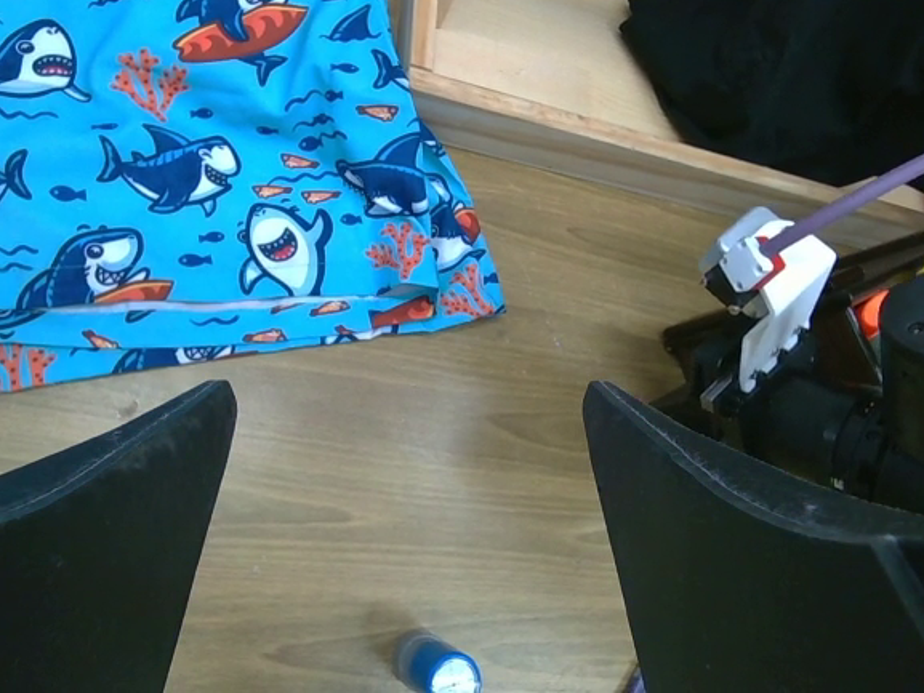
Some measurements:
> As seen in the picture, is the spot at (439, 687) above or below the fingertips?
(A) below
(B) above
(A)
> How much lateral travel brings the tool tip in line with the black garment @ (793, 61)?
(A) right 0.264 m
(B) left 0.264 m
(A)
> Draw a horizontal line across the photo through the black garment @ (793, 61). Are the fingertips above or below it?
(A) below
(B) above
(A)
